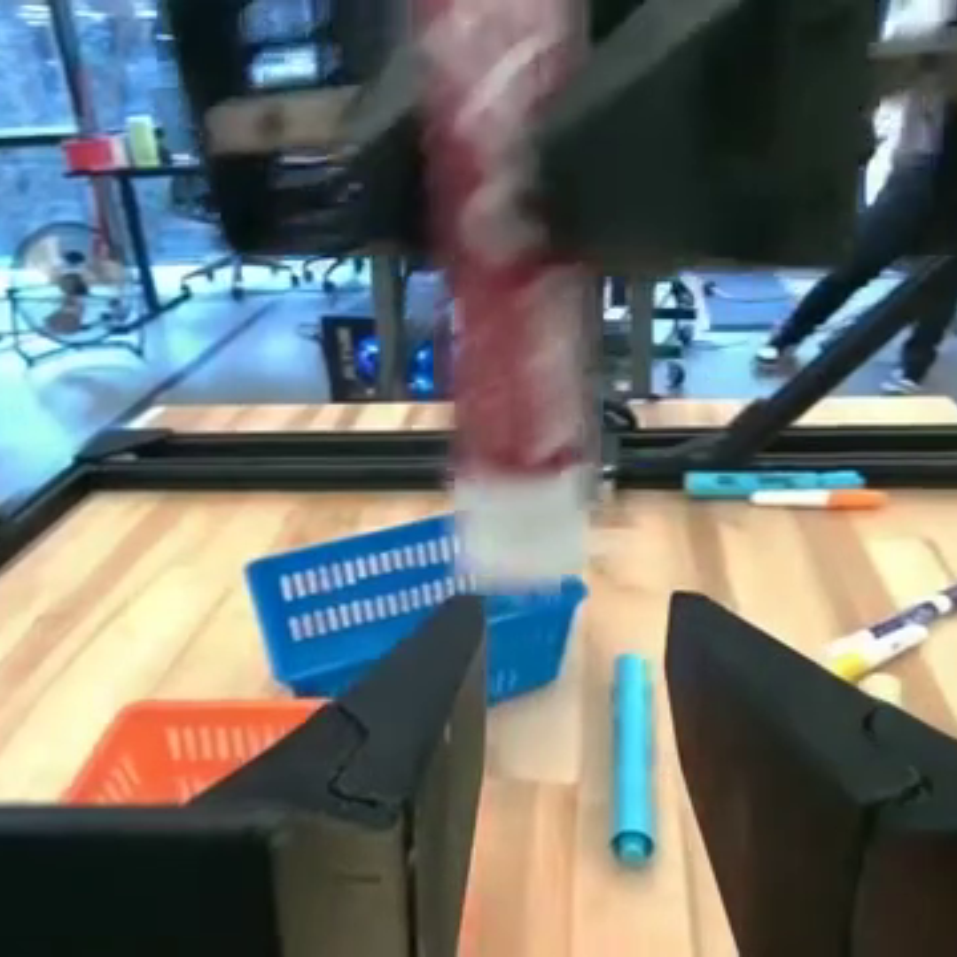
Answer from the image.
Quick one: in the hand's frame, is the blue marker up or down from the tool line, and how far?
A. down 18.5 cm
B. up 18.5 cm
A
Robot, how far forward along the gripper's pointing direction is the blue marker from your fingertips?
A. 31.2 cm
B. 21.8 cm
B
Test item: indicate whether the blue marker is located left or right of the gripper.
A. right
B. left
A
